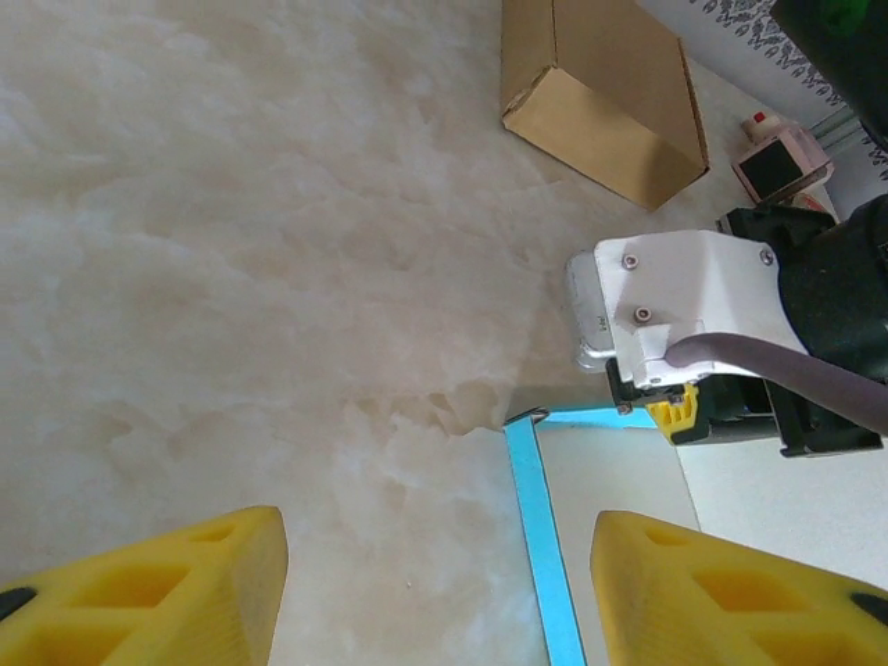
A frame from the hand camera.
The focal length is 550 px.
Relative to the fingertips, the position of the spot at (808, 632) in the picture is lower.
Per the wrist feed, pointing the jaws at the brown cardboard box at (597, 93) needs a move up.
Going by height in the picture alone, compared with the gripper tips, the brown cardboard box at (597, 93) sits higher.
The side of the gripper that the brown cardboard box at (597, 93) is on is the right.
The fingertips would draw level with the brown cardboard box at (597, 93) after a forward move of 0.305 meters.
